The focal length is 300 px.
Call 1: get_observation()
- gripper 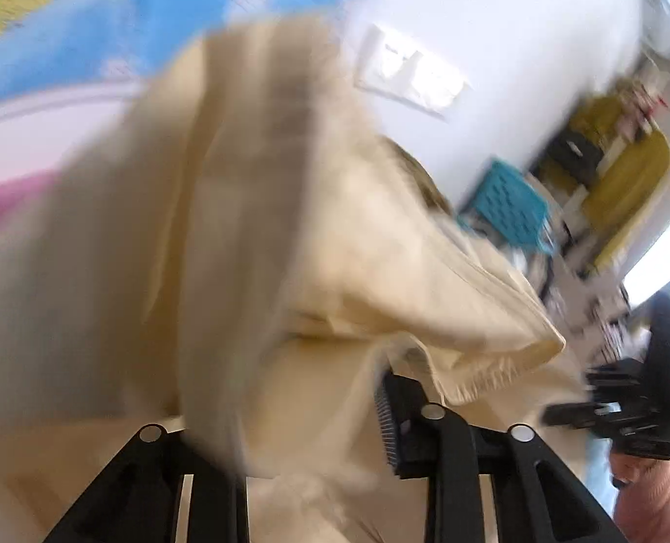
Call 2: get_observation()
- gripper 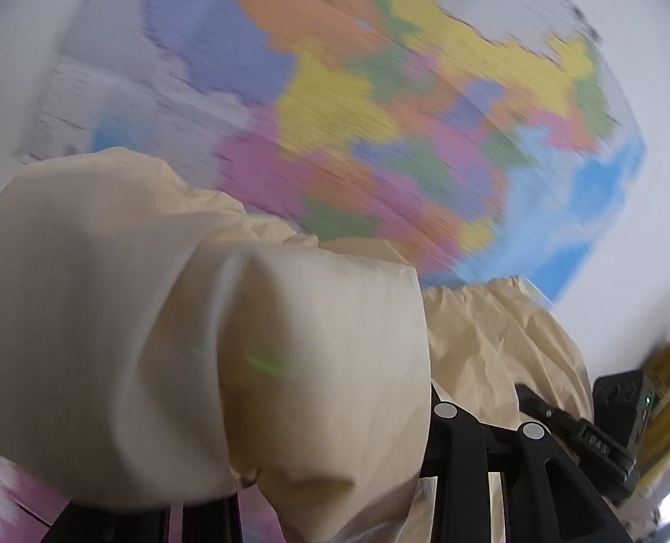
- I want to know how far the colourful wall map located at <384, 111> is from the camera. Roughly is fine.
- 28 cm, roughly.
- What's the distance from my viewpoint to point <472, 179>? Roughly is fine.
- It's 32 cm away.
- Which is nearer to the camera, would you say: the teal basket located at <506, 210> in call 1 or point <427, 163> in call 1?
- The nearer one is point <427, 163> in call 1.
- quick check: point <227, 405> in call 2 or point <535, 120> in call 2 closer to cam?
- Point <227, 405> in call 2 is in front.
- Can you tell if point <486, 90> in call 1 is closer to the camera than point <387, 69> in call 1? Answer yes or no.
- No.
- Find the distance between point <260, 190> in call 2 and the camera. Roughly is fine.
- Roughly 31 cm from the viewpoint.
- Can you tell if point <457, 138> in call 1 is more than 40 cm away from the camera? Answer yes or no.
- Yes.
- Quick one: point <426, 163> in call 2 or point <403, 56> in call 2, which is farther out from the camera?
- Point <426, 163> in call 2.
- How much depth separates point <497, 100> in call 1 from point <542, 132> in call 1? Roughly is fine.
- Point <542, 132> in call 1 sits 25 cm further back.
